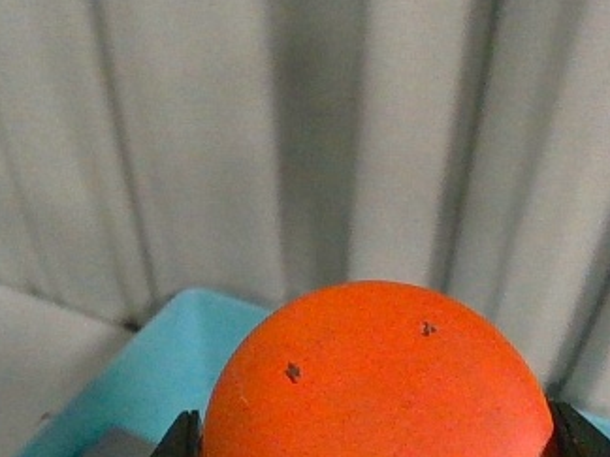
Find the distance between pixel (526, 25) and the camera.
around 0.350 m
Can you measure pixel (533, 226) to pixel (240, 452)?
around 0.339 m
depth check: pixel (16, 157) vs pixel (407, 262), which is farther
pixel (16, 157)
